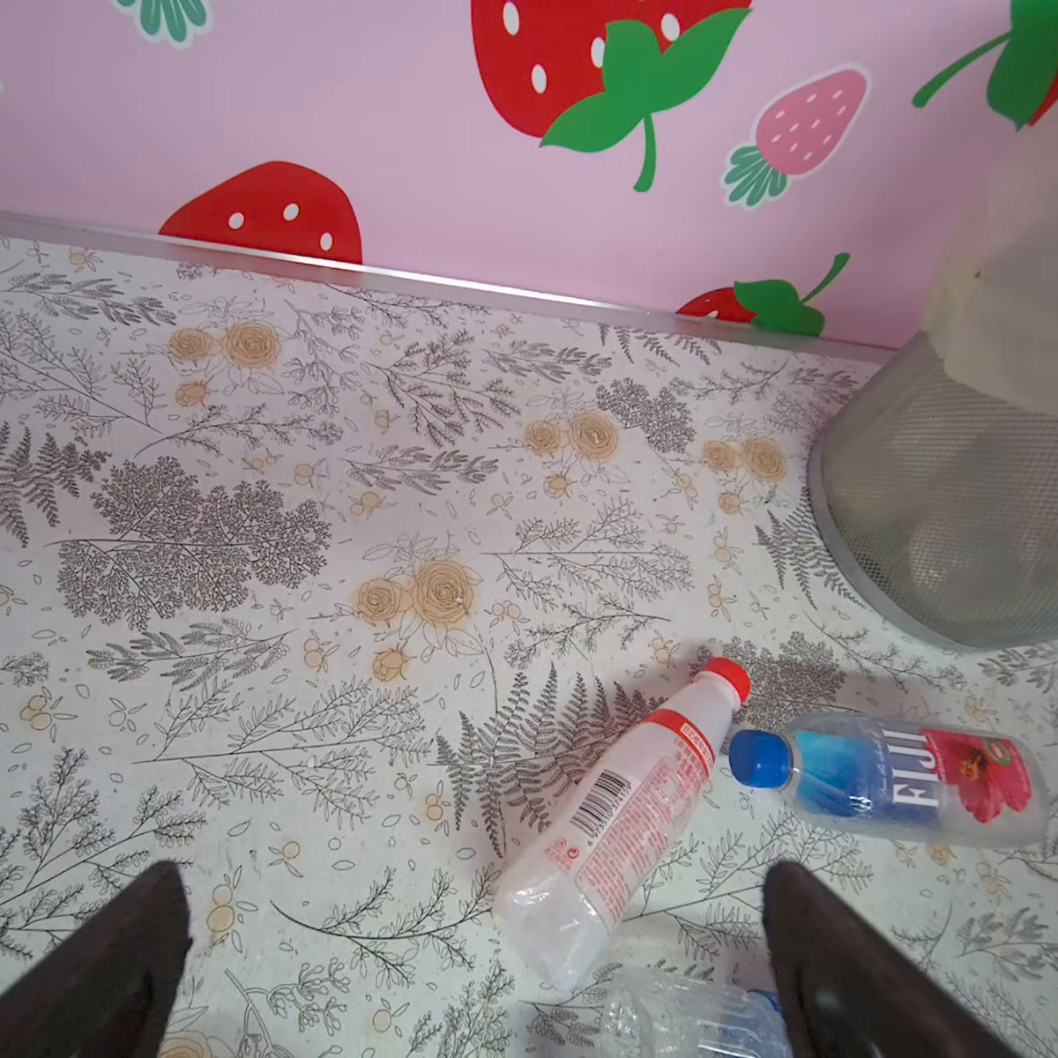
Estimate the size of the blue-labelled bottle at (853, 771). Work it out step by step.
True span ≈ 17.5 cm
Edge pixels: (729, 752), (1045, 802)
Span in pixels = √((1045 − 729)² + (802 − 752)²) = 320 px
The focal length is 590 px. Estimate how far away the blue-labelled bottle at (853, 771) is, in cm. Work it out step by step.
Distance = focal length × true span ÷ span in pixels = 590 × 17.5 ÷ 320 = 32.3 cm
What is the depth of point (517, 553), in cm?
40.3
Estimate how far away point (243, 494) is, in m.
0.38
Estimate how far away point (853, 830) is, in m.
0.33
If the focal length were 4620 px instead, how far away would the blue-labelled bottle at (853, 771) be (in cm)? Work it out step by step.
Distance = focal length × true span ÷ span in pixels = 4620 × 17.5 ÷ 320 = 252.7 cm
